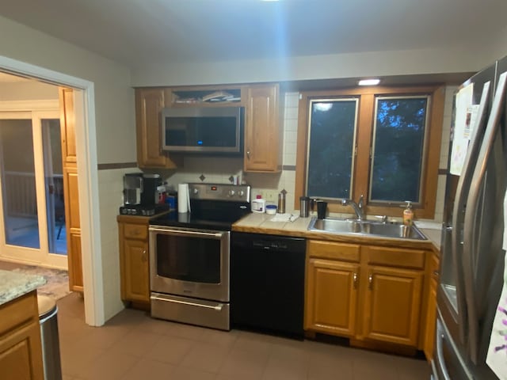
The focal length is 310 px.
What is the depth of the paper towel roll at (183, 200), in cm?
300.2
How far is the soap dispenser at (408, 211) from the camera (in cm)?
259.2
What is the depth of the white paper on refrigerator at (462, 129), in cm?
109.5
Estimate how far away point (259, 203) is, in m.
3.018
